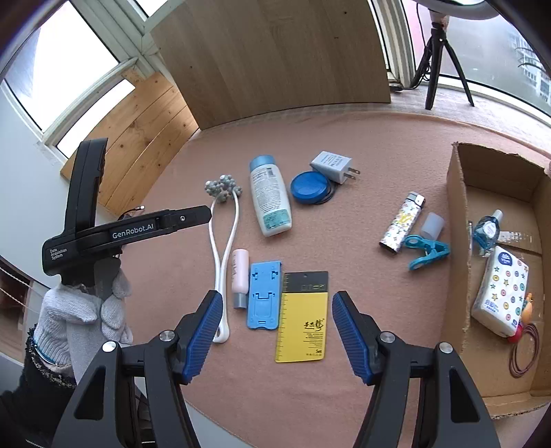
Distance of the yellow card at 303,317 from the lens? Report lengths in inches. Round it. Maybe 8 inches.
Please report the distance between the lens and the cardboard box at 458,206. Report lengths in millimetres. Looks like 149 millimetres.
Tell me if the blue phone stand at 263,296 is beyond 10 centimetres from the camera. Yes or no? yes
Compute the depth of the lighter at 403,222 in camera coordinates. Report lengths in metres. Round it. 0.20 metres.
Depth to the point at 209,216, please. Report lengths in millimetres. Approximately 219 millimetres.
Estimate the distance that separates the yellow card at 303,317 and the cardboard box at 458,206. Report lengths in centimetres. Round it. Straight line: 19 centimetres.
